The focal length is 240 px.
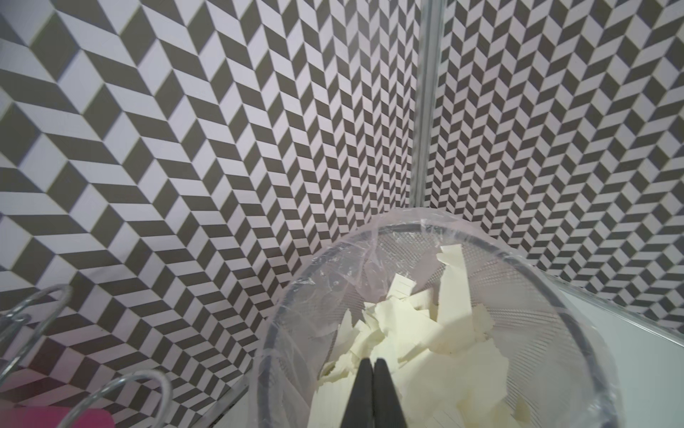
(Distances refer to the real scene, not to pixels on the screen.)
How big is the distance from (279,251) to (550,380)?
0.348 metres

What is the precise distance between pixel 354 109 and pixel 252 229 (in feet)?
0.769

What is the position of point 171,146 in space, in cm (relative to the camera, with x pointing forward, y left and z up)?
(22.8, 18.2, 7.3)

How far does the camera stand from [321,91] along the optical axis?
325 mm

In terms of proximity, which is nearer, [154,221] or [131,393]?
[154,221]

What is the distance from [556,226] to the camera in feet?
1.638

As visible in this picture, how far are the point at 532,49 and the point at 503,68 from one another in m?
0.043

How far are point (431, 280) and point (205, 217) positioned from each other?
0.269 metres

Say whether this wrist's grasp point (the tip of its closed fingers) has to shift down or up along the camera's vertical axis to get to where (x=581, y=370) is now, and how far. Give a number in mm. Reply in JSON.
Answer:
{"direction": "down", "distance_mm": 40}

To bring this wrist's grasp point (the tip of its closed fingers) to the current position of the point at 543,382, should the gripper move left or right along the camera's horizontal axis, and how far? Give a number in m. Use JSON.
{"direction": "right", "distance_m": 0.142}

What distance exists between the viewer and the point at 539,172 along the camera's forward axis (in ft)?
1.532

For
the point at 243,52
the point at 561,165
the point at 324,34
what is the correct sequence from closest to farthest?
the point at 243,52 < the point at 324,34 < the point at 561,165

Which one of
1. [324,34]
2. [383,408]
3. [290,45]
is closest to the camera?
[383,408]

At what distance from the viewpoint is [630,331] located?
1.422 ft

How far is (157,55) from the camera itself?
0.198m

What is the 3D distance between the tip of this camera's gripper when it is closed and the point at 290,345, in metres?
0.117

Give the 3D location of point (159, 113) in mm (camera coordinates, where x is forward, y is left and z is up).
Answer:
(212, 180, 96)

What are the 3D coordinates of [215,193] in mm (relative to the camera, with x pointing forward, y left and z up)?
(275, 168, 37)

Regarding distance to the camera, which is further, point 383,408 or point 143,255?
point 143,255

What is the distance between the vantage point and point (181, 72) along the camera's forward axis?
0.696ft

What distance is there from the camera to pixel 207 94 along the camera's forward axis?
0.232 metres

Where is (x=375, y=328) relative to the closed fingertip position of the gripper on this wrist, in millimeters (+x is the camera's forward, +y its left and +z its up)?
(171, -16, -54)

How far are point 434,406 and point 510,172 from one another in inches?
17.88

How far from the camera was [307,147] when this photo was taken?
0.345 metres

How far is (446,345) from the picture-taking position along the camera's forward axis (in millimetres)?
257

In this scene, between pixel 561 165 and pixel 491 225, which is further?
pixel 491 225

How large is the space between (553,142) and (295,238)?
0.479 meters
